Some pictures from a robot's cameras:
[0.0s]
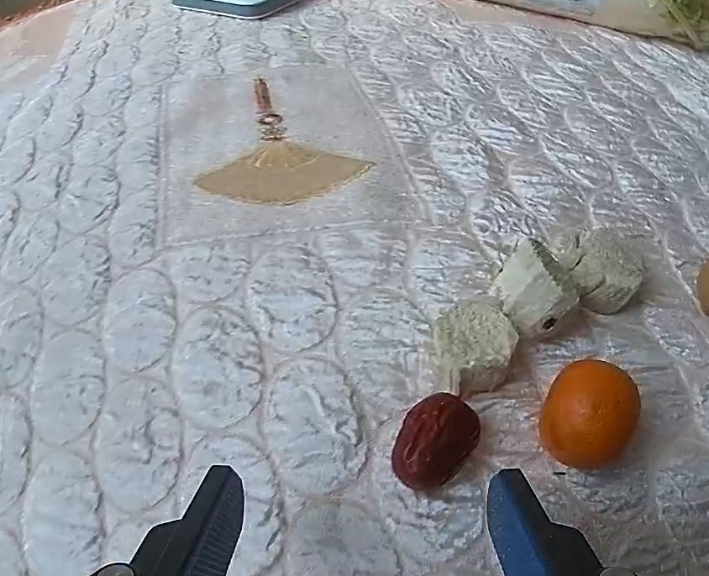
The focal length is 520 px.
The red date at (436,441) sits 5.1 inches from the camera.
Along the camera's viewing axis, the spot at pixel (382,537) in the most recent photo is 5.1 inches out.
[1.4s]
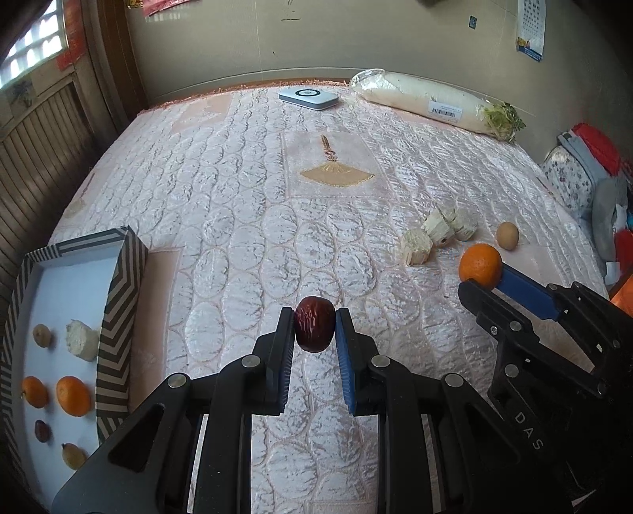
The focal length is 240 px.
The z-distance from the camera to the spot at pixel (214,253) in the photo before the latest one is 7.5 inches.
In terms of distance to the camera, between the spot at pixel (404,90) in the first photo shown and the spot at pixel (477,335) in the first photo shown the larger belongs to the spot at pixel (404,90) in the first photo shown.
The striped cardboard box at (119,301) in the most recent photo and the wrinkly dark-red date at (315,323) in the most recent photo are 5.6 inches apart.
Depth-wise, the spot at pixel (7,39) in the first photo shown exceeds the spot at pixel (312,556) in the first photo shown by 8.8 inches.
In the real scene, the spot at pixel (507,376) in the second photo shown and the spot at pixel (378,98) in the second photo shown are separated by 16.5 inches, point to point.
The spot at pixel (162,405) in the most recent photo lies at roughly 2.1 inches from the camera.
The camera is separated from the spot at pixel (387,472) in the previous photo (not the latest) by 5.6 inches.
